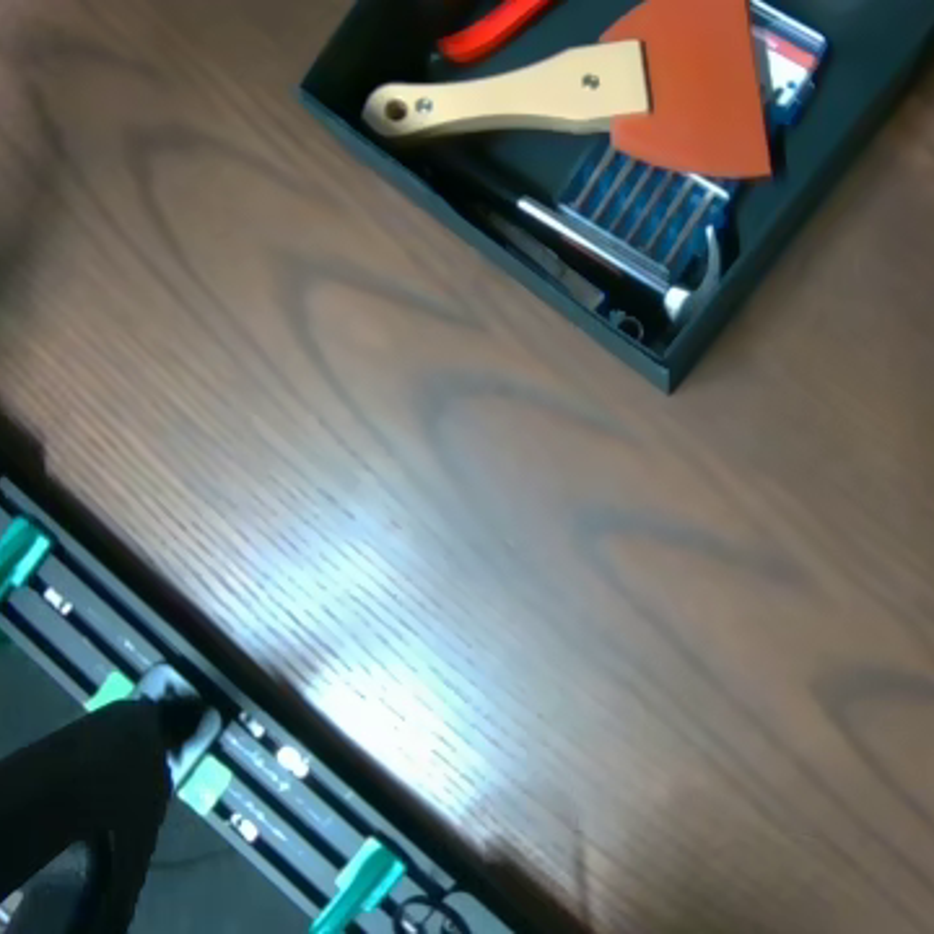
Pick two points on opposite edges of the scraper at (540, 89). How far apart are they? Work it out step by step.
Actual span ≈ 17.2 cm
Edges: (377, 89), (758, 89)
Span in pixels = 758 - 377 = 381 px
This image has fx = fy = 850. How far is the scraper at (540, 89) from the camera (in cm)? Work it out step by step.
Depth = focal length × actual span / span in pixels = 850 × 17.2 / 381 = 38.4 cm
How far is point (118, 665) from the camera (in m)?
0.414
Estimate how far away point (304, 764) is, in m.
0.398
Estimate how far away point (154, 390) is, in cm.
43.5
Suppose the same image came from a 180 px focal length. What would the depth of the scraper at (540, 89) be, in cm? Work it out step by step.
Depth = focal length × actual span / span in pixels = 180 × 17.2 / 381 = 8.1 cm
